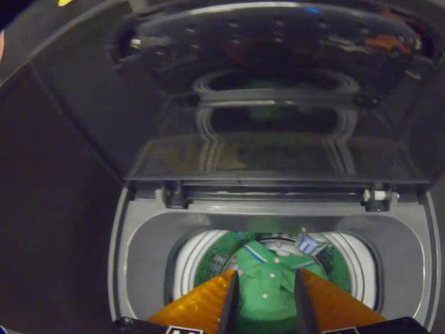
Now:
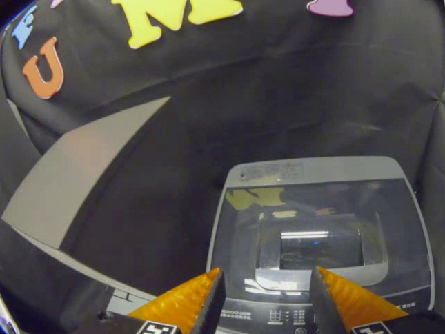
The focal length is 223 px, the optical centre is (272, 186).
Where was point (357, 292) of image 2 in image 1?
on the gripper
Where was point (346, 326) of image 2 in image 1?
on the gripper
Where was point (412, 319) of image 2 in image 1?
on the gripper
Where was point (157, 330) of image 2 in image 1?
on the gripper
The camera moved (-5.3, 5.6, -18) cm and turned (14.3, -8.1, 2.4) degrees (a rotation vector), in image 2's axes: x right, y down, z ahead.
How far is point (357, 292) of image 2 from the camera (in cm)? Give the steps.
In image 1: it moves with the camera, so can't triangulate
Estimated depth ≈ 10.7 cm
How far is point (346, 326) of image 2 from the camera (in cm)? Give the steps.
In image 1: it moves with the camera, so can't triangulate
Estimated depth ≈ 7.6 cm
